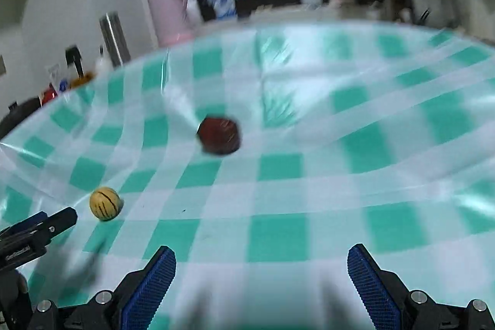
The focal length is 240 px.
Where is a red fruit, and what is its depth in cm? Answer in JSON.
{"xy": [219, 135], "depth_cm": 32.2}
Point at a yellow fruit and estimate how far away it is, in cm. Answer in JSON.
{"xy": [106, 203], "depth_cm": 26.2}
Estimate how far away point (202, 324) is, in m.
0.160
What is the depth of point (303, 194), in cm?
25.4
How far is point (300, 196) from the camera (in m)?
0.252
